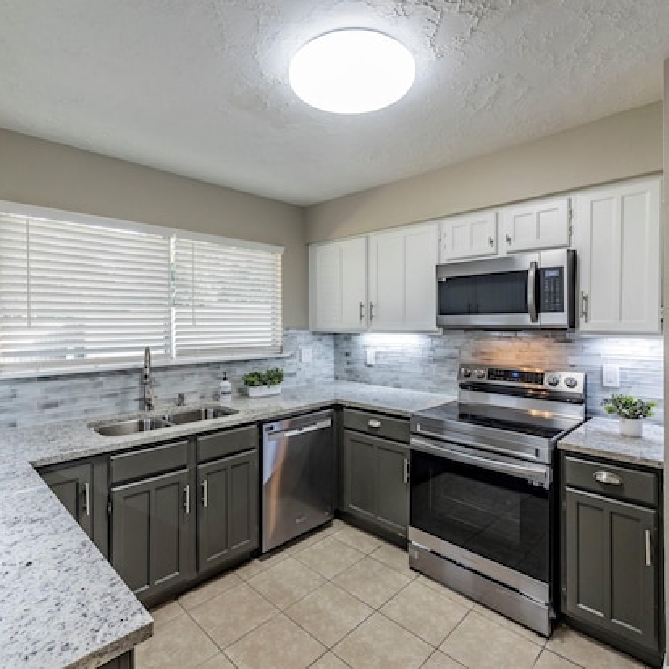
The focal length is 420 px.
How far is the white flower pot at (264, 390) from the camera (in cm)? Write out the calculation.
Edges: (247, 392), (281, 389)
Actual size ≈ 27.1 cm
Size in the image = √((281 − 247)² + (392 − 389)²) = 34 px
Depth = focal length × actual size / size in the image = 420 × 27.1 / 34 = 334.8 cm
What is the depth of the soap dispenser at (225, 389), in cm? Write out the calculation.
Edges: (225, 371), (225, 402)
Actual size ≈ 23.0 cm
Size in the image = 402 − 371 = 31 px
Depth = focal length × actual size / size in the image = 420 × 23.0 / 31 = 311.6 cm
